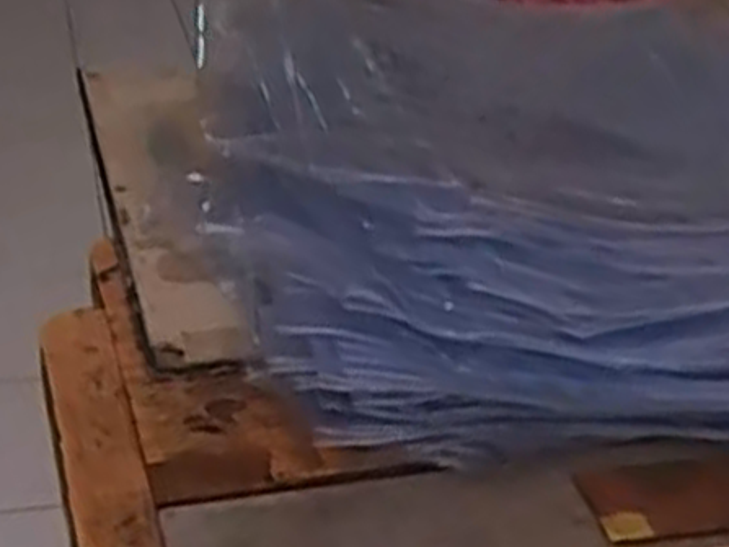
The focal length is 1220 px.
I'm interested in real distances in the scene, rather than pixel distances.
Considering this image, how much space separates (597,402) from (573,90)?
1.004 feet

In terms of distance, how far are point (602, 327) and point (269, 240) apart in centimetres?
16.0

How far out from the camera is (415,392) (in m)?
0.54

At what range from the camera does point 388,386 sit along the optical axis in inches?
21.31

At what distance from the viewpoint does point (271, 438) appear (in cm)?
56.2

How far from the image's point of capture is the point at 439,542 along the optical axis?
0.51m

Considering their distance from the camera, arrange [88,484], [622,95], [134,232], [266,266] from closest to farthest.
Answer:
[88,484] → [266,266] → [134,232] → [622,95]

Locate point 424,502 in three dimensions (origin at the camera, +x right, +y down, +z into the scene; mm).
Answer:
(26, 100, 535)

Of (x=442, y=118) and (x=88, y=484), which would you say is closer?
(x=88, y=484)

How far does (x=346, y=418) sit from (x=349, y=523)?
4.8 centimetres

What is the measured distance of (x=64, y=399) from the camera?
0.57 m

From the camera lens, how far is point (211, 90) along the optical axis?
76.9cm

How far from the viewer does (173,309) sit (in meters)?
0.64

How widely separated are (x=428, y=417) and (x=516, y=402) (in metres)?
0.04

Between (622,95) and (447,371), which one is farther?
(622,95)

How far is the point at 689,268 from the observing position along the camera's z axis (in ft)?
1.95

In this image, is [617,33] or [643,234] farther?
[617,33]

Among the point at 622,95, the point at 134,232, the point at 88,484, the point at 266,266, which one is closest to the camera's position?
the point at 88,484

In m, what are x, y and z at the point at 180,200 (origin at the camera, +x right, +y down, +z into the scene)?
(-0.112, -0.044, 0.737)

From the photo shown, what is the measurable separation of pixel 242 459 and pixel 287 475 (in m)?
0.02

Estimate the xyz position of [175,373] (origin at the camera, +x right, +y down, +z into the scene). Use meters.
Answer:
(-0.093, 0.049, 0.596)

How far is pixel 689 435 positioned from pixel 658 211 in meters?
0.12

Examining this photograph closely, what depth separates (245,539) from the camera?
506 millimetres
